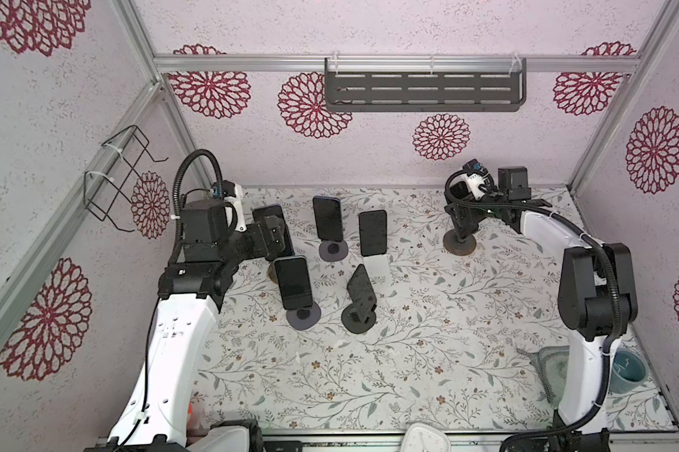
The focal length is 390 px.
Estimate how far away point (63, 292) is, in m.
0.698
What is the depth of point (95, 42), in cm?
77.7
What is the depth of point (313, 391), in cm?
84.6
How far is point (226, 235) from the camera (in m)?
0.603
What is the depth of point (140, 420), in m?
0.402
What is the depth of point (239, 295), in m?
1.006
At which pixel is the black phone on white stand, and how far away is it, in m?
(371, 220), 0.960 m
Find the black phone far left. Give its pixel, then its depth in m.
(287, 244), 0.977 m
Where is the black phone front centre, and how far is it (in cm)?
(364, 297), 102.6 cm
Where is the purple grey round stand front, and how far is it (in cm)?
(301, 319), 95.2 cm
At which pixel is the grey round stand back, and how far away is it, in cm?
(332, 251), 108.4 cm
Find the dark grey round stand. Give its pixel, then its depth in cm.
(357, 318), 88.5 cm
